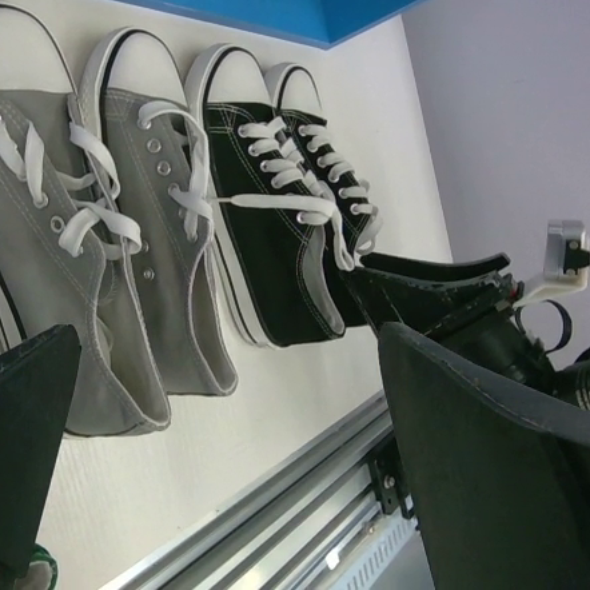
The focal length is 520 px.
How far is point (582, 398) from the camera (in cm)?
34.6
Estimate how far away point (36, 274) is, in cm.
27.3
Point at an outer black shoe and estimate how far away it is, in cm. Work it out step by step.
Pixel: (274, 216)
Edges: (243, 50), (298, 342)
Apparent size = √((298 - 243)² + (342 - 50)²) = 297 px
Real size ≈ 24.2 cm
Distance = focal length · real size / apparent size = 520 · 24.2 / 297 = 42.4 cm
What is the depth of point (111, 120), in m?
0.331
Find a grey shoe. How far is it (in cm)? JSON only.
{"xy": [4, 162], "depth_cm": 26.7}
